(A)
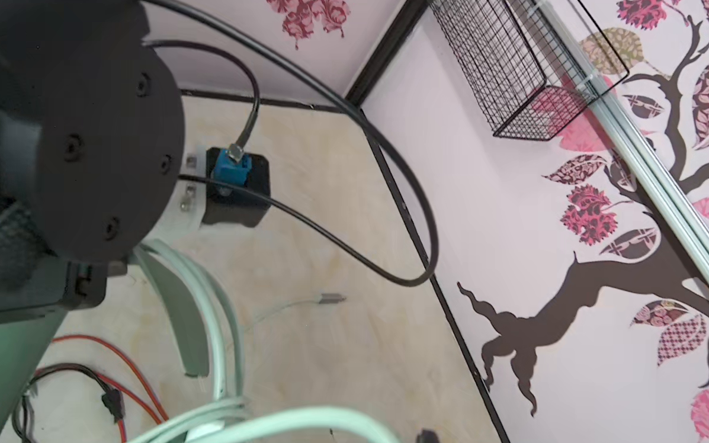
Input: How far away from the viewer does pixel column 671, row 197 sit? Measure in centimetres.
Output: 44.2
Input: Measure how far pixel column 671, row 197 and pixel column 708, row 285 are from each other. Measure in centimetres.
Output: 12.3
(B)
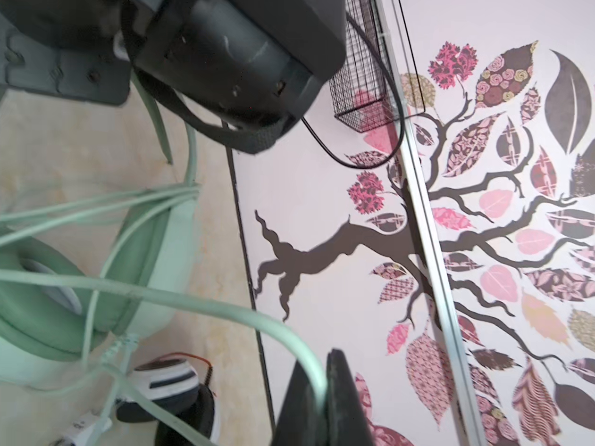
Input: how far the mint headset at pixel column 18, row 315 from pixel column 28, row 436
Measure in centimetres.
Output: 27.6
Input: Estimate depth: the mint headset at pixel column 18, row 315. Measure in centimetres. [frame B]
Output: 20.6
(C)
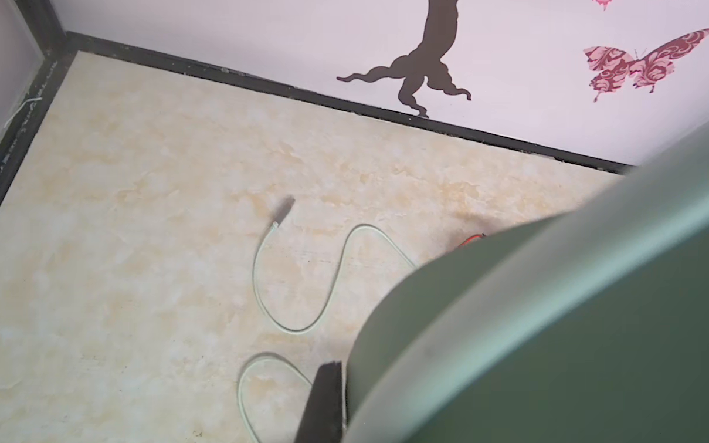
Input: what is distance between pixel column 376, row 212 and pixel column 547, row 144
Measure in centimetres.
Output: 45.0
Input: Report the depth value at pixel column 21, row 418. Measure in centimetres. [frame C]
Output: 43.7
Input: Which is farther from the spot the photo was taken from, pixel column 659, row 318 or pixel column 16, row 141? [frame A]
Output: pixel column 659, row 318
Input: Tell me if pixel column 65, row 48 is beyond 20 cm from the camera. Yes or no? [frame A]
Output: No
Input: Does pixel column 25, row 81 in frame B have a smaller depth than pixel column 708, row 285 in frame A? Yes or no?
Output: Yes
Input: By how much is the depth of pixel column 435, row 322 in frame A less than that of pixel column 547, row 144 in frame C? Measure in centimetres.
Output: 12.5
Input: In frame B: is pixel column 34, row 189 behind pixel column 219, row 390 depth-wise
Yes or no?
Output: No
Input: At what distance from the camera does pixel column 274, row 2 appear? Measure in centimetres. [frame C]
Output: 53.8
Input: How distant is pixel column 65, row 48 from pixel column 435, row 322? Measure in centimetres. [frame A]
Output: 68.7
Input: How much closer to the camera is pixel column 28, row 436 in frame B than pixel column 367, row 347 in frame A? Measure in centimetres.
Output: 23.1
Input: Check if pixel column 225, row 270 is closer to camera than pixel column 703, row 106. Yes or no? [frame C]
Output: Yes
